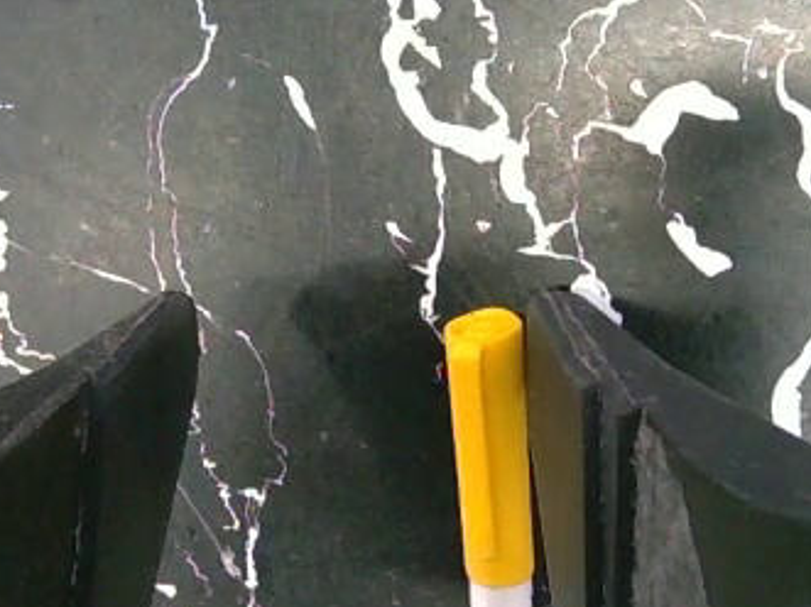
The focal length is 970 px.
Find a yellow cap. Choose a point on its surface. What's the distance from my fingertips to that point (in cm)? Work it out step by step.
Where the fingertips would meet: at (360, 311), depth ≈ 14.9 cm
Yellow cap: at (486, 353), depth ≈ 14.4 cm
Forward = object depth - fingertip depth = 14.4 - 14.9 = -0.5 cm
Right of the fingertips ≈ 1.9 cm
Down from the fingertips ≈ 0.6 cm
Distance = √(forward² + right² + down²) = √((-0.5)² + 1.9² + 0.6²) = 2.1 cm
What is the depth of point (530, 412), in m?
0.149
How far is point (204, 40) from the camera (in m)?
0.169
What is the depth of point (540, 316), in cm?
13.8
